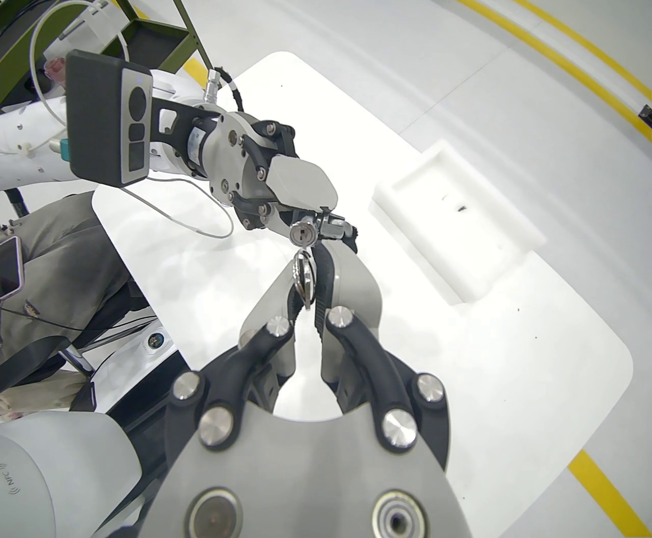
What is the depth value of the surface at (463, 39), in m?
1.356 metres

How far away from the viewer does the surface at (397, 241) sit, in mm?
450 millimetres

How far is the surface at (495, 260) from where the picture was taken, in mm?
412 millimetres

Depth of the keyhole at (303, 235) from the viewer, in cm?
15.8 centimetres

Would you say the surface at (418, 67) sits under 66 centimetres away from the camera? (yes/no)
No

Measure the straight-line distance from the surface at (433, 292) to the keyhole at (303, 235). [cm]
34.7 centimetres

